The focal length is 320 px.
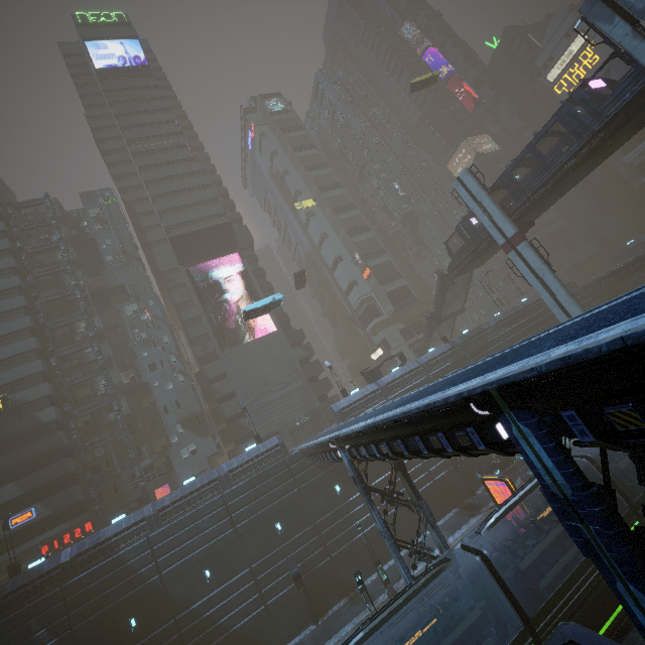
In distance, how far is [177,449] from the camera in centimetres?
3925

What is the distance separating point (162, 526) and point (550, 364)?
31.4m

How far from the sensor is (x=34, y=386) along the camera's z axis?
3616 cm

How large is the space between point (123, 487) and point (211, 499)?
1625cm

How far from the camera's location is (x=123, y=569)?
2433 centimetres

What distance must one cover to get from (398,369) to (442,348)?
6.64 m

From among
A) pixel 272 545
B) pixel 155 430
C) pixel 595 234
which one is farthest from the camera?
pixel 595 234

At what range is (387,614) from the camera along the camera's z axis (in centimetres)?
1314

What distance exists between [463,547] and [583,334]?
15.1m

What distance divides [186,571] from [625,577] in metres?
29.4

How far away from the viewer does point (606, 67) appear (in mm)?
67688

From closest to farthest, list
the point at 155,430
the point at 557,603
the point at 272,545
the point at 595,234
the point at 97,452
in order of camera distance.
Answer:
1. the point at 557,603
2. the point at 272,545
3. the point at 97,452
4. the point at 155,430
5. the point at 595,234

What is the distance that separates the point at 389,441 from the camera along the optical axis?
12.4 meters

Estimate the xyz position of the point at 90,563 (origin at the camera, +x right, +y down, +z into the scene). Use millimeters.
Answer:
(-17614, 18302, 24453)

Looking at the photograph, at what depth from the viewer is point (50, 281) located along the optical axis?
143 ft

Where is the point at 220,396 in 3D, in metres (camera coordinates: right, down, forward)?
(-14.01, 10.14, 44.16)

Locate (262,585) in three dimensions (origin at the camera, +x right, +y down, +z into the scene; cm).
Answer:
(-478, 2092, 2570)

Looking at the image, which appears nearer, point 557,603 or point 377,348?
point 557,603

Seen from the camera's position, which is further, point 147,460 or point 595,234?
point 595,234

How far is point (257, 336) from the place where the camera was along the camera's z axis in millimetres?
66062

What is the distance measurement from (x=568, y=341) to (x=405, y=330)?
56882mm

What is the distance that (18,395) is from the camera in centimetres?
3550

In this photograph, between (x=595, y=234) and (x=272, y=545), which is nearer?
(x=272, y=545)
